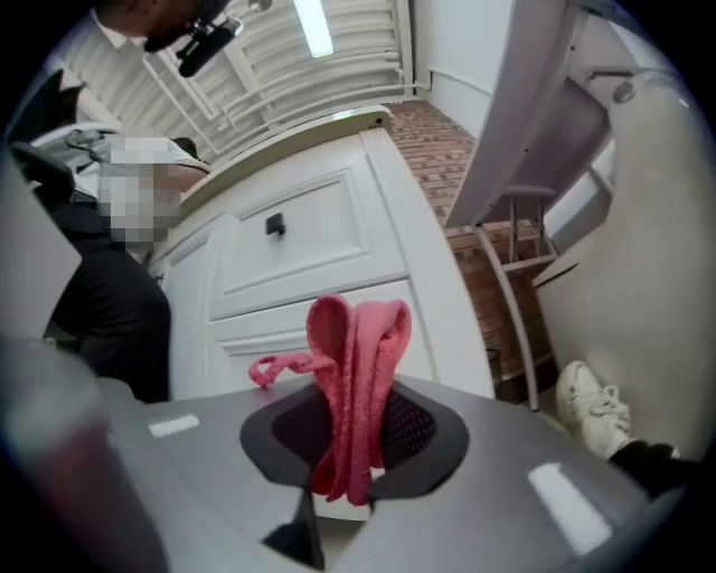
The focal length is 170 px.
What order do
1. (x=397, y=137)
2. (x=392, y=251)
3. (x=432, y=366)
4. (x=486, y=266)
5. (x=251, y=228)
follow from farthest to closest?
(x=397, y=137), (x=486, y=266), (x=251, y=228), (x=392, y=251), (x=432, y=366)

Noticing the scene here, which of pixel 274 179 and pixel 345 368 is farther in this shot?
pixel 274 179

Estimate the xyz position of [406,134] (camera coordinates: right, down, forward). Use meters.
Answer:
(0.359, -1.145, 1.012)

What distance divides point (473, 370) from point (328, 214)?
24.9 cm

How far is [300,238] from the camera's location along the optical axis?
21.7 centimetres

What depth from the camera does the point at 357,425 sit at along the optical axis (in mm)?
74

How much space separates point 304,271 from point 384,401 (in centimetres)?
16.2

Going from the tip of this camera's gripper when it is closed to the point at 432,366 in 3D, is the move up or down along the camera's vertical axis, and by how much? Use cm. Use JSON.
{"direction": "down", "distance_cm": 2.3}

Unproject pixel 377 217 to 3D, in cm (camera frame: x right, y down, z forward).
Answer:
(2.2, -8.4, 20.1)

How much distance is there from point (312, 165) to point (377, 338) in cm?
31.9

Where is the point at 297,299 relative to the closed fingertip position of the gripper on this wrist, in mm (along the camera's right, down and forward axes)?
(-65, -37, 81)

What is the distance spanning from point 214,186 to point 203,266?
0.720 ft

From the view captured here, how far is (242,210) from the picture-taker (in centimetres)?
26.3

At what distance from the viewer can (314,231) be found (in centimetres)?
21.6

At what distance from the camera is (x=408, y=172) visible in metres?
0.22

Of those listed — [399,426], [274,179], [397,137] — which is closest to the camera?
[399,426]

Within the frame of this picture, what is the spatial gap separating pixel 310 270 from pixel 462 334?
6.98 inches

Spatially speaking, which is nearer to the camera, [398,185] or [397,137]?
[398,185]

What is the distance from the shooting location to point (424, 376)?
140 millimetres

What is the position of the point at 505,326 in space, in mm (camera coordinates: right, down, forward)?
(588, 166, 549)

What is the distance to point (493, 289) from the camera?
601 millimetres

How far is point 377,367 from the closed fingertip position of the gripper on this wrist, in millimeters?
35

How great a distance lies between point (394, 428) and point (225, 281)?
11.12 inches

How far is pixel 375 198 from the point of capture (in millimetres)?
211

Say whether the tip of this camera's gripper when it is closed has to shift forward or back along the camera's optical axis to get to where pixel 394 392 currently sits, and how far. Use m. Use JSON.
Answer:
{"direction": "back", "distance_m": 0.031}

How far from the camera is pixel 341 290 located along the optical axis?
0.594 ft

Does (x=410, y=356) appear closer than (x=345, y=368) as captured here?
No
